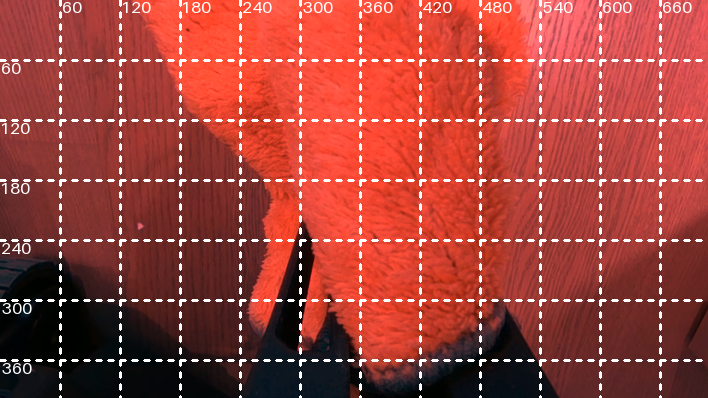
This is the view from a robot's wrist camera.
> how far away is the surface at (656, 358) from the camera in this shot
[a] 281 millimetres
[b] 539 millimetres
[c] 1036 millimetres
b
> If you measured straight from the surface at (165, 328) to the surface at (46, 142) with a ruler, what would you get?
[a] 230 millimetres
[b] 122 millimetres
a
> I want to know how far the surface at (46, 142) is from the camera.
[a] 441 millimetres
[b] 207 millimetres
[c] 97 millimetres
a
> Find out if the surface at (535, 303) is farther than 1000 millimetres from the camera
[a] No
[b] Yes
a
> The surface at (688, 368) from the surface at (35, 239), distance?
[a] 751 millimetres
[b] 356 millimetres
a
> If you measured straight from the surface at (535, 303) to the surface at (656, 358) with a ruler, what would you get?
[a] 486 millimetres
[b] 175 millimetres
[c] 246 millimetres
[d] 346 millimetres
b
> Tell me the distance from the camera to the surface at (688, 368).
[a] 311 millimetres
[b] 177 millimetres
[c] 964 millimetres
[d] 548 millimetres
d
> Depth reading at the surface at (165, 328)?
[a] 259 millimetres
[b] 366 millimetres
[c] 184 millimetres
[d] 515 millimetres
d
